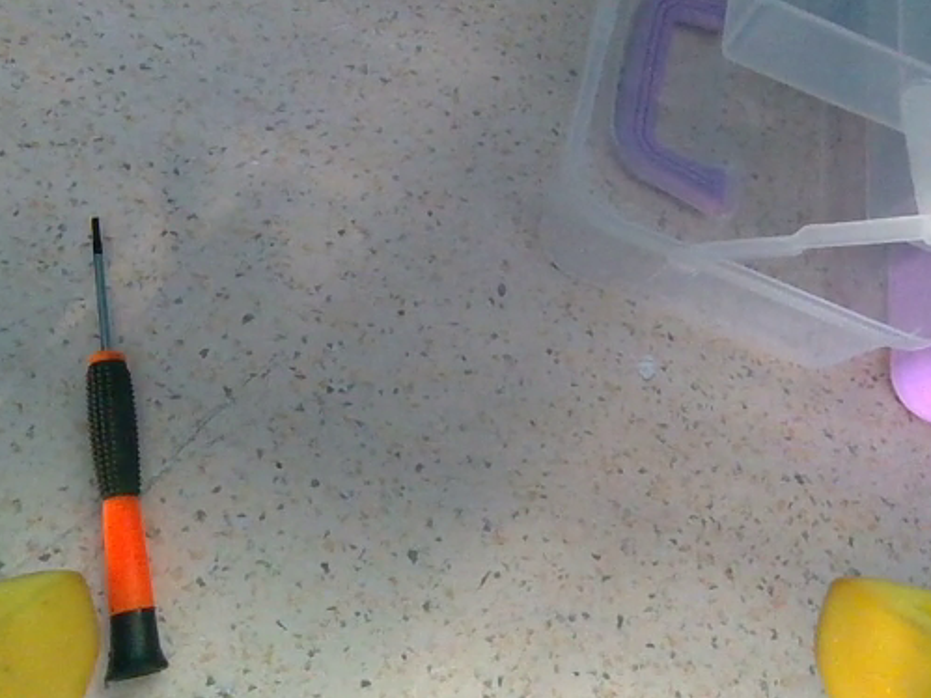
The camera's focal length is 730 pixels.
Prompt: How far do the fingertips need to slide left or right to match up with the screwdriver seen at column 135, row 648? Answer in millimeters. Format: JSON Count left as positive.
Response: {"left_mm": 85}

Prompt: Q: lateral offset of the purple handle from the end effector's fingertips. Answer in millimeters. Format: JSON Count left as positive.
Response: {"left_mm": -103}

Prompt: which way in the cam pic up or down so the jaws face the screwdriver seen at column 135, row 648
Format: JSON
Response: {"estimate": "down"}

